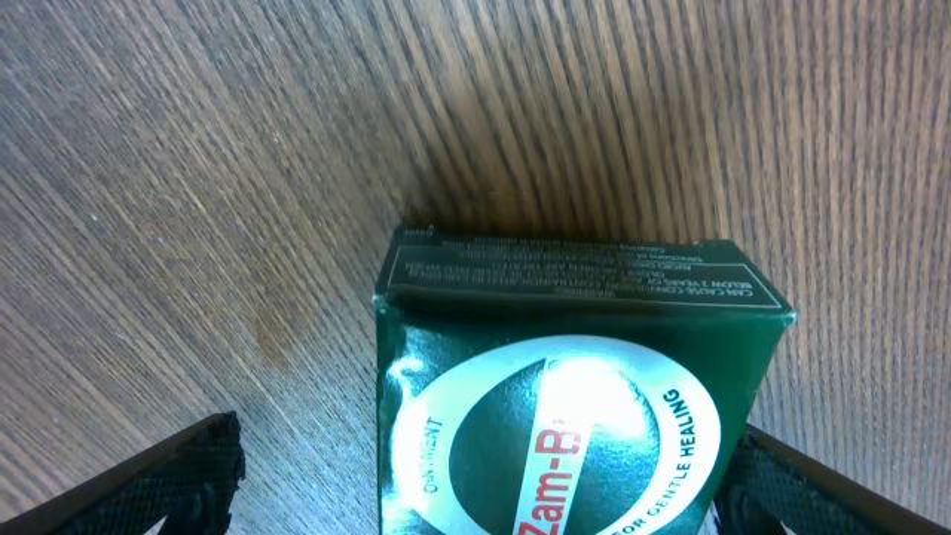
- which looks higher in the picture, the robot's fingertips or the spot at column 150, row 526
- In the picture, the robot's fingertips appear higher than the spot at column 150, row 526.
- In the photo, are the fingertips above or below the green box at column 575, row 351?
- In the photo, the fingertips are below the green box at column 575, row 351.
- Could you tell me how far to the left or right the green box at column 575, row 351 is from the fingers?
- Approximately 0.015 metres to the right.
